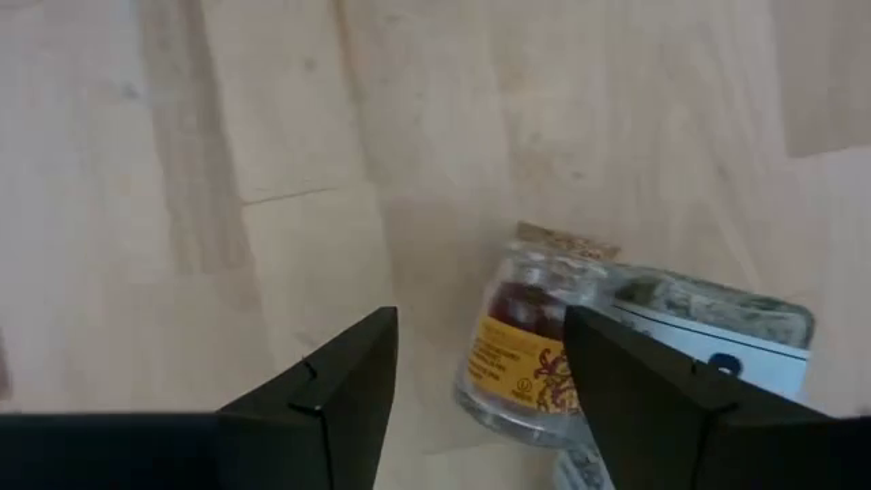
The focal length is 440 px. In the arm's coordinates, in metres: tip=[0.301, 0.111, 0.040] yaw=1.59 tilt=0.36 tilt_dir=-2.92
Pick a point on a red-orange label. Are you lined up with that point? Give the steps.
Red-orange label: at (538, 346)
Where the gripper would land: (479, 313)
Offset right in the image ≈ 0.015 m
Offset up in the image ≈ -0.007 m
Image right, in the arm's axes = (cos(yaw), sin(yaw)) = (cos(1.59), sin(1.59)) = (-0.019, 1.000)
Image up, in the arm's axes = (-sin(yaw), cos(yaw)) = (-1.000, -0.019)
Move = offset right × image right + offset up × image up = 0.015 × (-0.019, 1.000) + (-0.007) × (-1.000, -0.019) = (0.007, 0.015) m
New position = tip + move = (0.301, 0.111) + (0.007, 0.015) = (0.308, 0.126) m
Length of the move = √(0.007² + 0.015²) = 0.017 m
Lined up (within 0.02 m)? 0.017 < 0.02, so yes
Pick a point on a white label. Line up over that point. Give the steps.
White label: at (708, 334)
Where the gripper would land: (479, 313)
Offset right in the image ≈ 0.057 m
Offset up in the image ≈ -0.002 m
Image right, in the arm's axes = (cos(yaw), sin(yaw)) = (cos(1.59), sin(1.59)) = (-0.019, 1.000)
Image up, in the arm's axes = (-sin(yaw), cos(yaw)) = (-1.000, -0.019)
Move = offset right × image right + offset up × image up = 0.057 × (-0.019, 1.000) + (-0.002) × (-1.000, -0.019) = (0.001, 0.057) m
New position = tip + move = (0.301, 0.111) + (0.001, 0.057) = (0.302, 0.168) m
Length of the move = √(0.001² + 0.057²) = 0.057 m
Already lined up (within 0.02 m)? 0.057 ≥ 0.02, so no
